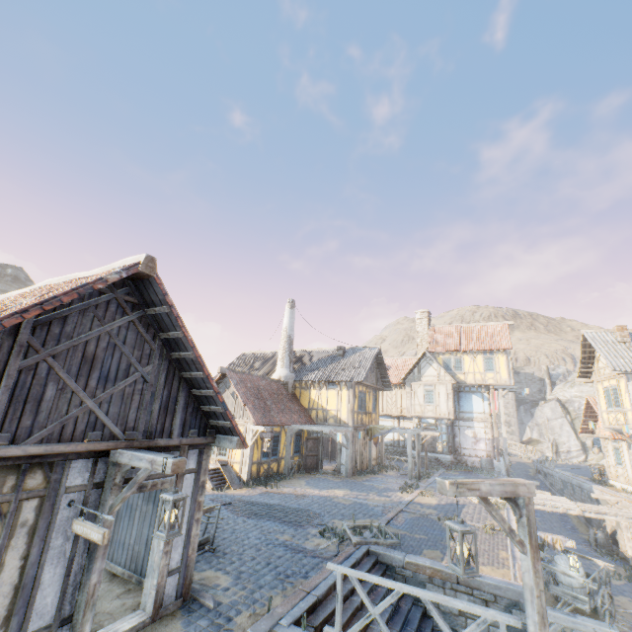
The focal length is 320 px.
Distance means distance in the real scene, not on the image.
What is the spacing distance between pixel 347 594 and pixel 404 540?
3693 mm

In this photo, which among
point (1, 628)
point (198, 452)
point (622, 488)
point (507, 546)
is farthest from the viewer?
point (622, 488)

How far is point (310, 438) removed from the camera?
20969 millimetres

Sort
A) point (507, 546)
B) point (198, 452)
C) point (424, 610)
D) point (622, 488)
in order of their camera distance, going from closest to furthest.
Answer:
point (198, 452) → point (424, 610) → point (507, 546) → point (622, 488)

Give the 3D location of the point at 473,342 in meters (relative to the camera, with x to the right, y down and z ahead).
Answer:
(14.51, 2.41, 29.11)

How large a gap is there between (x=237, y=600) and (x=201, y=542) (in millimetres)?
2342

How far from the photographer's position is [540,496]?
1670 cm

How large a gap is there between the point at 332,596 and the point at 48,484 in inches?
247

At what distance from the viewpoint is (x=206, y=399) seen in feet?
21.2

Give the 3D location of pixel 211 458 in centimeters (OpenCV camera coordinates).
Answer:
(-570, 781, 1730)

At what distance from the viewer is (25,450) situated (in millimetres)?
4102

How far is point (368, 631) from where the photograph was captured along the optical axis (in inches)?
272

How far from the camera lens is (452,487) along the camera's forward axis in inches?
168

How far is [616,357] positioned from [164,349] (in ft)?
78.3

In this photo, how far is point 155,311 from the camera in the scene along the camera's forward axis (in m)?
5.61

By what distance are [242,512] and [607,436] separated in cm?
2659

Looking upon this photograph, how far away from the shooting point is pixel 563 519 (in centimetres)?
2378

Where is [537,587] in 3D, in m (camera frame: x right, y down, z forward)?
(3.02, 3.69, 4.30)

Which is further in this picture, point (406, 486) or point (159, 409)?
point (406, 486)

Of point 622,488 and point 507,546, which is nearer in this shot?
point 507,546

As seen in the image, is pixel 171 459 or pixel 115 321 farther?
pixel 115 321

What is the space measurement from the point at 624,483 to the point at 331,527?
23742 mm

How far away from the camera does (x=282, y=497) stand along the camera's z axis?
46.9 feet
